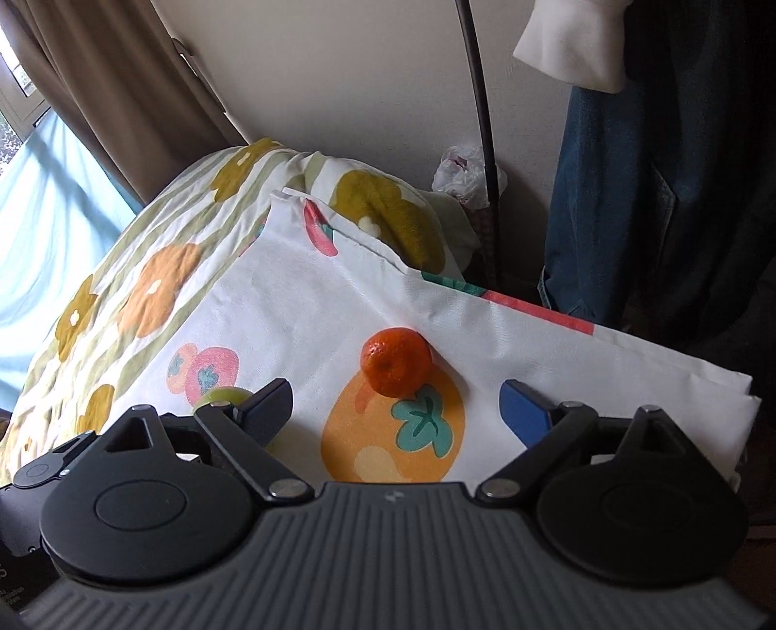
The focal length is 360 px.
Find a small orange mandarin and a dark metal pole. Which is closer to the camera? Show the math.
Small orange mandarin: pixel (396, 360), depth ≈ 18.6 cm
Dark metal pole: pixel (483, 121), depth ≈ 43.3 cm
Compare the depths: 18.6 < 43.3
Answer: small orange mandarin
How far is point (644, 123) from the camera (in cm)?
14.8
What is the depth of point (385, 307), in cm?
22.7
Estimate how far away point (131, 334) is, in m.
0.646
